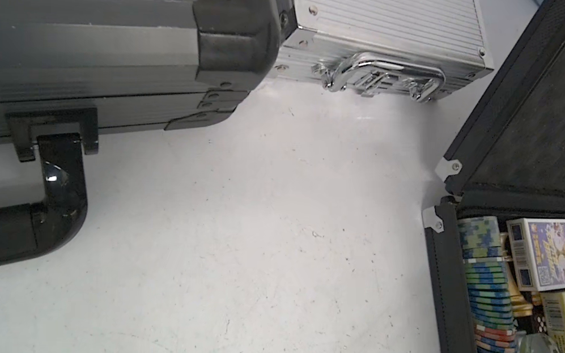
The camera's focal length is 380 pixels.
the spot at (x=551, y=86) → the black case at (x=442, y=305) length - 178mm
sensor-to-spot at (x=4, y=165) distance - 195mm
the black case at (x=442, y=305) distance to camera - 322mm
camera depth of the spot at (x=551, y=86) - 288mm
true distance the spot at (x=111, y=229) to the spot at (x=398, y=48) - 225mm
